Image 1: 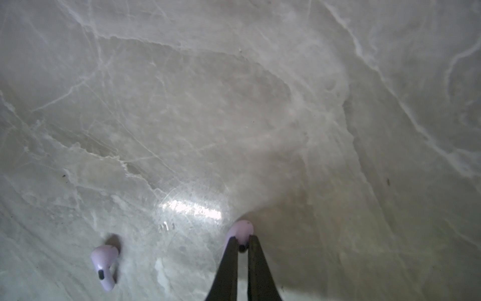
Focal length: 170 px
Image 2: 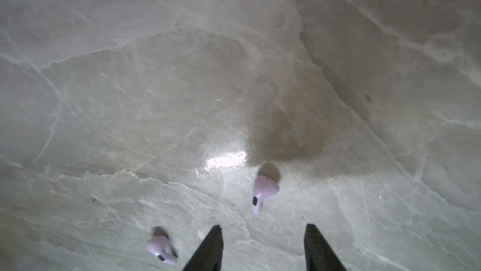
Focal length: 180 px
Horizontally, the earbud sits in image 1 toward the left.
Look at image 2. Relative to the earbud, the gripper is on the right.
